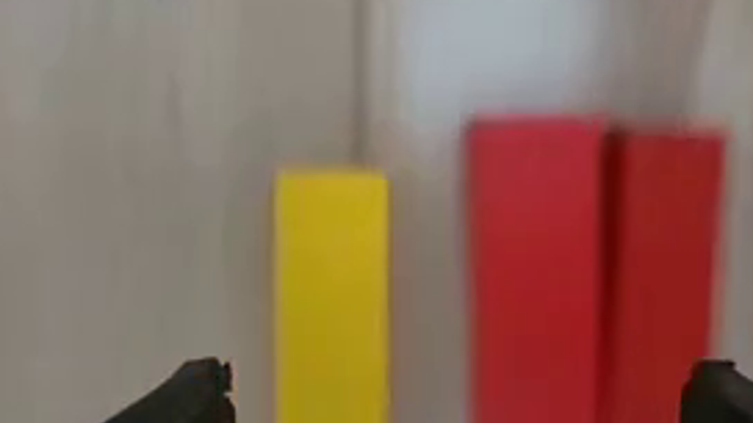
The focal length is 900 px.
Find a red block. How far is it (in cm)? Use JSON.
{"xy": [532, 164], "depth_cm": 20.5}
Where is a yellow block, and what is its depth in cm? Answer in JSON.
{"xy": [330, 205], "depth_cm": 20.1}
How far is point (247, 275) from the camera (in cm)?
21.9
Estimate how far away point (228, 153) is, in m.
0.215
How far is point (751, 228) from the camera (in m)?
0.224
